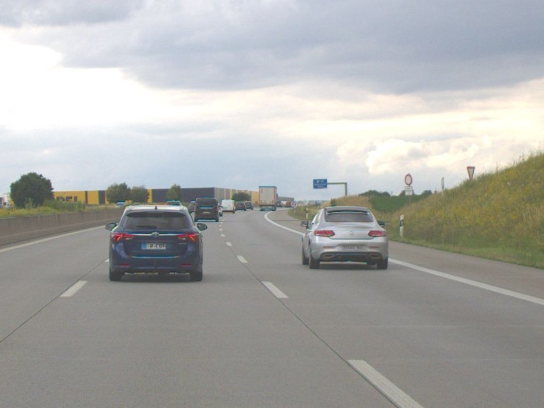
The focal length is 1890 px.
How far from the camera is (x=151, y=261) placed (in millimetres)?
33327

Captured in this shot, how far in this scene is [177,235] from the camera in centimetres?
3345

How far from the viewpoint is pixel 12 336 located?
21.0m

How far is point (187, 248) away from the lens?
33280 mm

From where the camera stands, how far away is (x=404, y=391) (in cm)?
1538

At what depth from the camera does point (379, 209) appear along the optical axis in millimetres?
42279

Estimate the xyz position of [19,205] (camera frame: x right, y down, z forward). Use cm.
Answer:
(-1002, 8, 7468)

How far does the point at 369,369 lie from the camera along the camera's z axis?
17.3m

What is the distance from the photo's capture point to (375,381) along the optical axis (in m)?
16.2

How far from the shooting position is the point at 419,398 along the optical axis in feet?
48.6
